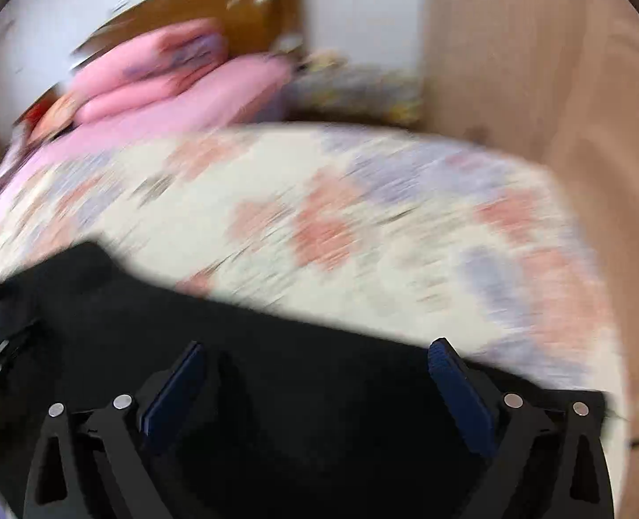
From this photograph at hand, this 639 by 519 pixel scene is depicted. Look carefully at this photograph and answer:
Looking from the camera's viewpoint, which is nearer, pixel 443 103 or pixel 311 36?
pixel 443 103

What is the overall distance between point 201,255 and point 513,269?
24.0 centimetres

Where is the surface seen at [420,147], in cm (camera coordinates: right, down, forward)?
(11.4, -12.8, 27.7)

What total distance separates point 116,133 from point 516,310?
1.055 meters

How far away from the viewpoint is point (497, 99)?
0.392 m

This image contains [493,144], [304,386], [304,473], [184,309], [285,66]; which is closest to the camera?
[304,473]

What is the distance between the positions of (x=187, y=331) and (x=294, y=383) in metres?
0.066

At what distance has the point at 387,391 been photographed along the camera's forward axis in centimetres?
11.4

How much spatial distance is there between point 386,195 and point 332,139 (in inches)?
4.30

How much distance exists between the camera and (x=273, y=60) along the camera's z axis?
0.972 metres

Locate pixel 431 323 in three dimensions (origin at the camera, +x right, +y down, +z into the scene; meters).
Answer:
(0.067, 0.037, 0.149)

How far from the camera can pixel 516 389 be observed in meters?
0.105

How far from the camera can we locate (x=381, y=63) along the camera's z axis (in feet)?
3.822

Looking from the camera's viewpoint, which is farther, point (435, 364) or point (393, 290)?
point (393, 290)

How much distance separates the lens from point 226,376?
0.120 m

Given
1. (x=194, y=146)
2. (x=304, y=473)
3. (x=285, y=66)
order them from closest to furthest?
(x=304, y=473) → (x=194, y=146) → (x=285, y=66)

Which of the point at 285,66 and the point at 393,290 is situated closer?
the point at 393,290

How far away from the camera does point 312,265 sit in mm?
179

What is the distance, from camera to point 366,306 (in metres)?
0.158

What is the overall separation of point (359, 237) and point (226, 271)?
96 mm

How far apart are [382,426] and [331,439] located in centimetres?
2.4

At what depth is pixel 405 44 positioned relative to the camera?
1.034 meters

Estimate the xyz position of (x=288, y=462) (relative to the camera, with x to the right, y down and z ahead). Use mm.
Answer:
(-14, 88, 94)
